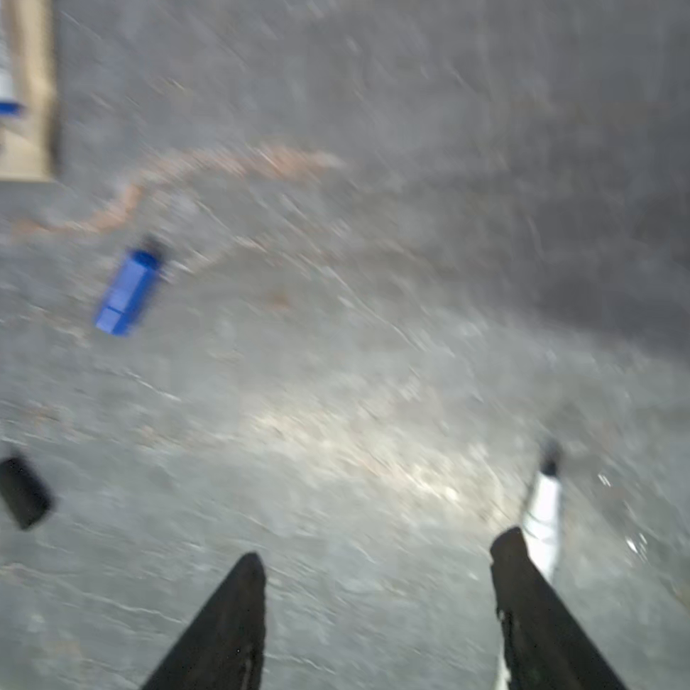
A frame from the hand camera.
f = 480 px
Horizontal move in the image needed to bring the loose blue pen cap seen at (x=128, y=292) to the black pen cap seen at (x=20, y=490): left.
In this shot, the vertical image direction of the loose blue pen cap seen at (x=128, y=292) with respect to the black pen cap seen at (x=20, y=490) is up.
